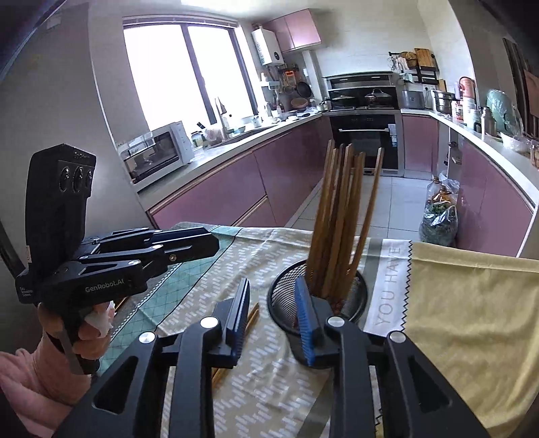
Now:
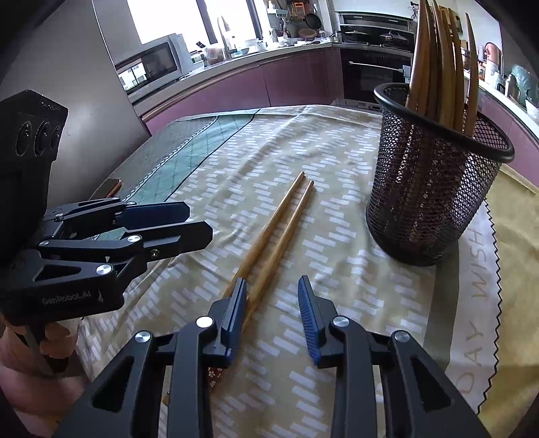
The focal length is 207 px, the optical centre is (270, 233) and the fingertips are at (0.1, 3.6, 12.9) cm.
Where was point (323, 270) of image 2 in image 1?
[258, 368]
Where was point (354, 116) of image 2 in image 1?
[308, 239]
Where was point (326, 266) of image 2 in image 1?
[260, 366]
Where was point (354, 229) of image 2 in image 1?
[279, 345]
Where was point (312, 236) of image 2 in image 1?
[255, 348]
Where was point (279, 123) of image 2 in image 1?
[251, 248]
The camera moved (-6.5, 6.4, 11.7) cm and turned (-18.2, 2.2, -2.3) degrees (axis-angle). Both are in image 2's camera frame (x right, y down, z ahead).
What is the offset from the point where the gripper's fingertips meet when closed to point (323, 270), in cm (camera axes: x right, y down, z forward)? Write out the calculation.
Match in image 1: (258, 368)
Lens distortion: too large to triangulate
Depth by eye ≈ 13.3 cm
Right of the camera ≈ 3.6 cm
Down from the camera ≈ 2.5 cm
From the fingertips = (right, down, depth) − fingertips = (3.6, 2.5, 13.3) − (0.1, 3.6, 12.9) = (3.5, -1.1, 0.4) cm
Between the fingers? maybe
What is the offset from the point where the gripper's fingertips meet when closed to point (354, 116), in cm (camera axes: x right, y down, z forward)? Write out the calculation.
Match in image 1: (308, 239)
Lens distortion: too large to triangulate
Depth by eye ≈ 24.8 cm
Right of the camera ≈ 12.2 cm
Down from the camera ≈ -17.0 cm
From the fingertips = (right, down, depth) − fingertips = (12.2, -17.0, 24.8) − (0.1, 3.6, 12.9) = (12.1, -20.6, 11.9) cm
Between the fingers? no
